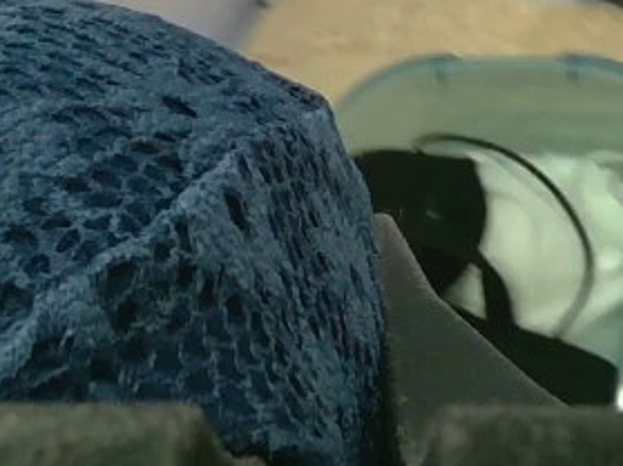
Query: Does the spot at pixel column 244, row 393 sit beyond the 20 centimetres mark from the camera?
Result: no
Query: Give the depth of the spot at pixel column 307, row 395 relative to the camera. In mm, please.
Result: 80 millimetres
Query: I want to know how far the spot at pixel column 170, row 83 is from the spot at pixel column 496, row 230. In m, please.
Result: 0.59 metres
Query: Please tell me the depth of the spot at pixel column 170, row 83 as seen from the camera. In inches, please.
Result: 3 inches
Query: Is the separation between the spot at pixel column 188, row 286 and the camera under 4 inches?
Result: yes
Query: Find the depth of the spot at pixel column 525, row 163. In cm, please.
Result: 68 centimetres
